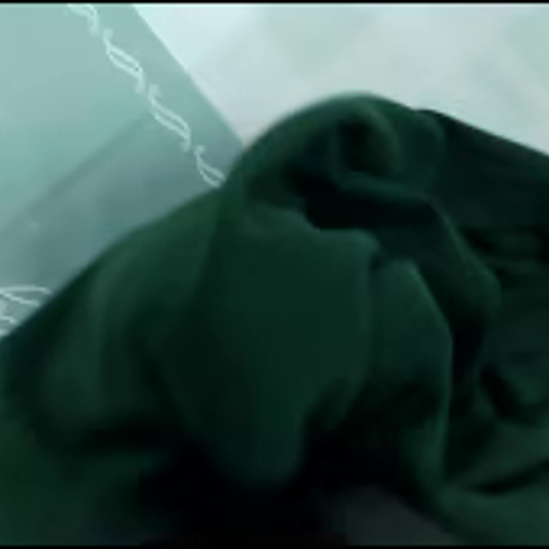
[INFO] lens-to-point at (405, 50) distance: 33.0cm
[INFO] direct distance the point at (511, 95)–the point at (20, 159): 21.9cm
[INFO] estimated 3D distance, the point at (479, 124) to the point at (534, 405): 12.1cm
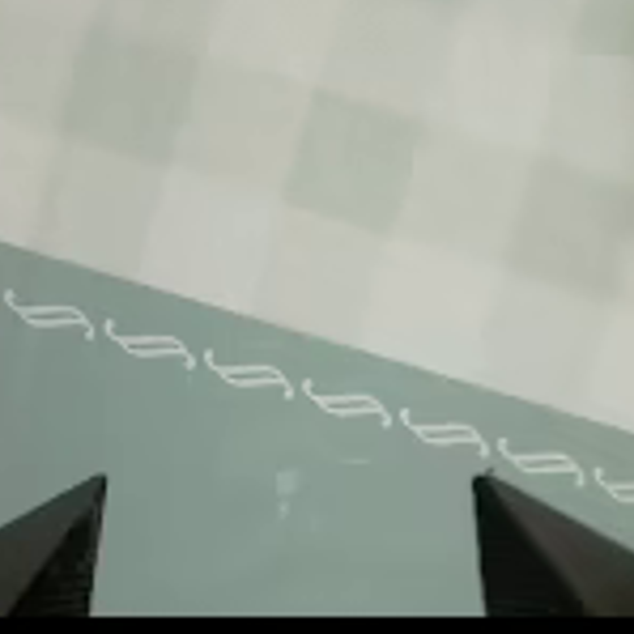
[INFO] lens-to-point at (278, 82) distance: 33.0cm
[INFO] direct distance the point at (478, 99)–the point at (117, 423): 16.6cm
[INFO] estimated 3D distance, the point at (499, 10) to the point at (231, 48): 9.2cm
